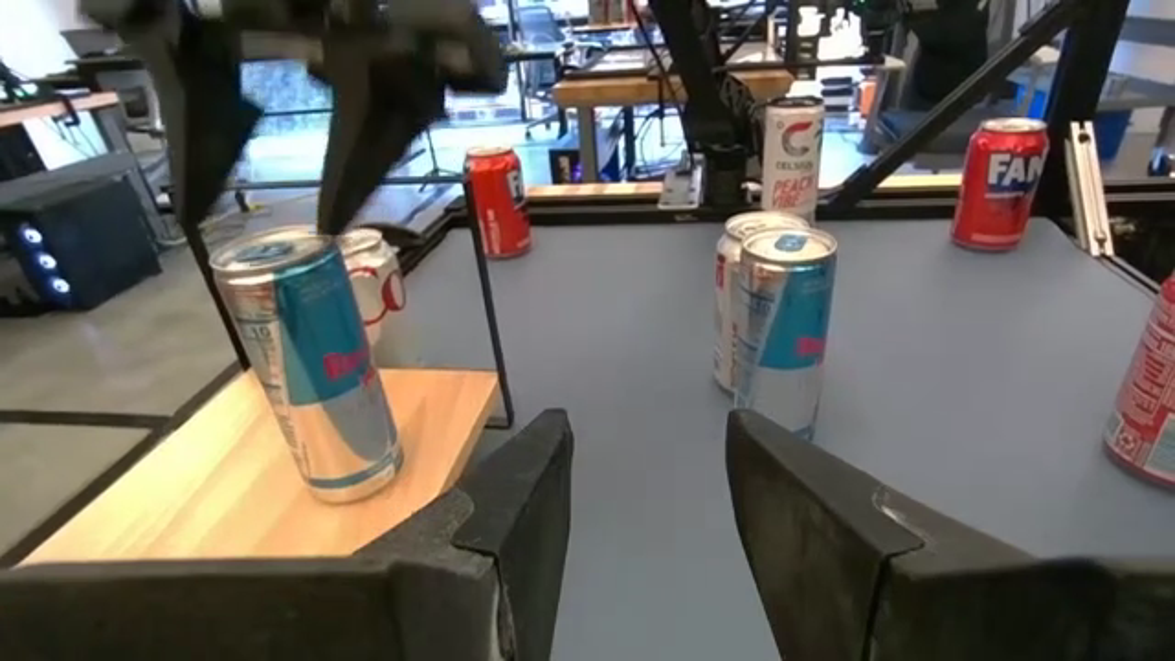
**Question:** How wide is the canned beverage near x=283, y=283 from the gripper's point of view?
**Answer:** approx. 5.3 centimetres

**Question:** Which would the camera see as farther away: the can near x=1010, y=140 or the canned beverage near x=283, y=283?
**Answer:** the can

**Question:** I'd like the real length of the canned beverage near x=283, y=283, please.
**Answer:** approx. 14.3 centimetres

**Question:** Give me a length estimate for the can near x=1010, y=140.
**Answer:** approx. 13.1 centimetres

